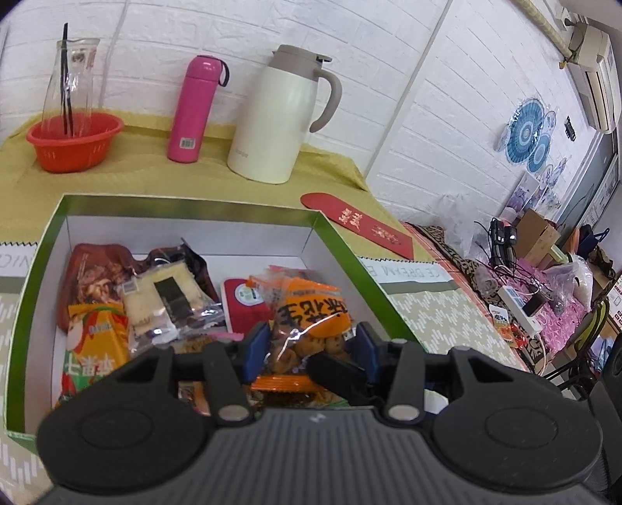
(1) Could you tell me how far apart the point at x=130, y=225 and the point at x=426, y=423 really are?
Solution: 0.274 m.
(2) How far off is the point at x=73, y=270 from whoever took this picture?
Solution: 0.185 m.
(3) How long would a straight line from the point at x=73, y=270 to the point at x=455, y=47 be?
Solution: 0.904 m.
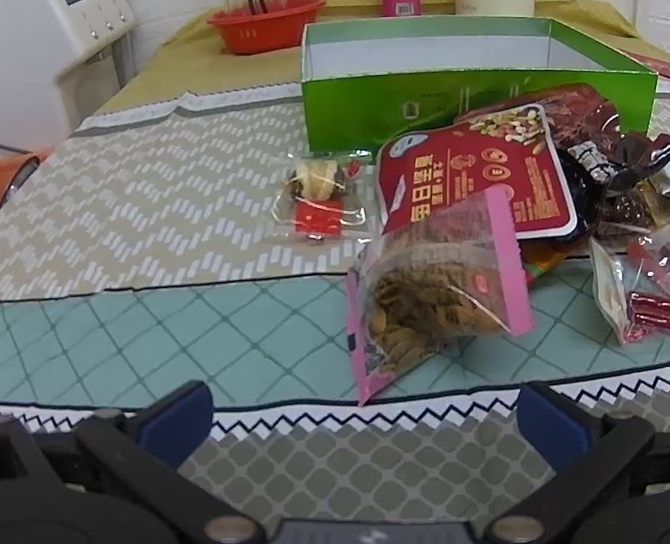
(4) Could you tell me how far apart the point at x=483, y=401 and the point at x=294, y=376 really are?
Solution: 0.081 m.
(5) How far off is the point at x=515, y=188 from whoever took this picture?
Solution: 0.229 m.
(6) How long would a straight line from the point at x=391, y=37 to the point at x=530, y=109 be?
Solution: 0.246 m.
